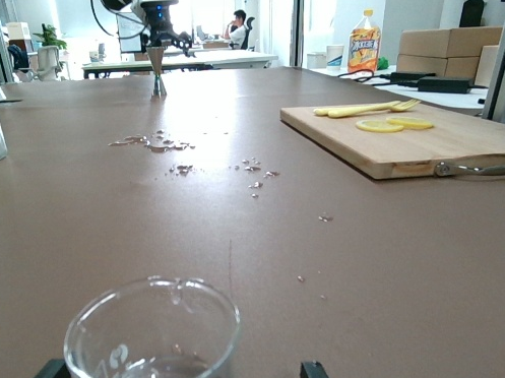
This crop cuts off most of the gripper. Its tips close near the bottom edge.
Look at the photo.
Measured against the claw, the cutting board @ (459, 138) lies right.
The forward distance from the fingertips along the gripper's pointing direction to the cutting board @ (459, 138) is 29.0 cm.
